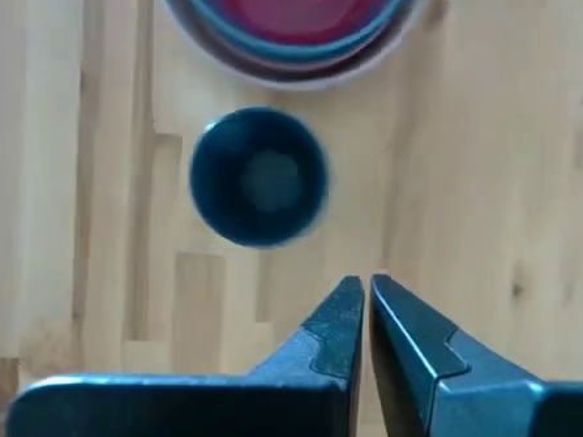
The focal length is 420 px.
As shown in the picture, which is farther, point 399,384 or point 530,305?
point 530,305

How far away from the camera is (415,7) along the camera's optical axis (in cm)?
27.0

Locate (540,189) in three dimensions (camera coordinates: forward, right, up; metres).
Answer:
(0.360, 0.222, 0.026)

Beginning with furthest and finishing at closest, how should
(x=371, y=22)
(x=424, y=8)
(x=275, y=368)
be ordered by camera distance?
(x=424, y=8) → (x=371, y=22) → (x=275, y=368)

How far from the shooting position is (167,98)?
1.188ft

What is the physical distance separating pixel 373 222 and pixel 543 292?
17.1 centimetres

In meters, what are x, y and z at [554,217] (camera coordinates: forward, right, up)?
(0.361, 0.237, 0.001)

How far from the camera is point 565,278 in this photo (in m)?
0.37

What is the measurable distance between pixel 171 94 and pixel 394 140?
192 mm

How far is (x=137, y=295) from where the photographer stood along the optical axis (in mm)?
375

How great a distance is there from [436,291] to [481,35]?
22.6 centimetres

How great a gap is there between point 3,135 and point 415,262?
1.198 feet

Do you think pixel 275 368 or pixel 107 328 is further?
pixel 107 328

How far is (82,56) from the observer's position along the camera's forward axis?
0.36m

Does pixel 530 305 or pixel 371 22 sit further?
pixel 530 305

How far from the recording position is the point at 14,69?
0.36 m

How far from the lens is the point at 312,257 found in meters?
0.37

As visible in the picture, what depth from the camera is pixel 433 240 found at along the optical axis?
0.37m

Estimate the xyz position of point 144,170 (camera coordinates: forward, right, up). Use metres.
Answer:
(0.367, -0.124, 0.041)

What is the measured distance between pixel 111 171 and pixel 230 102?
0.380ft

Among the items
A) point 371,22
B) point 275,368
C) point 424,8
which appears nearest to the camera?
point 275,368

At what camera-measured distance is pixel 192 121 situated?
0.36 m

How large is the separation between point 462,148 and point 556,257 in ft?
0.44
